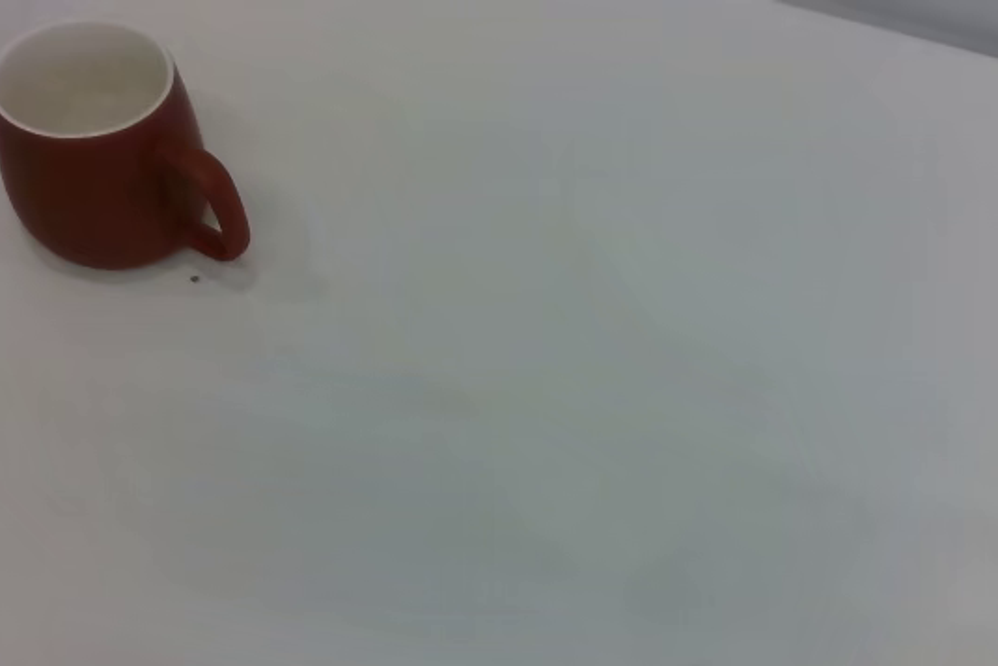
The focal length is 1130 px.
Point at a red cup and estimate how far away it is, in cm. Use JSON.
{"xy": [109, 172], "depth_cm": 51.1}
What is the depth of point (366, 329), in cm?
56.4
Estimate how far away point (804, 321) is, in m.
0.592
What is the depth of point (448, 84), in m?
0.658
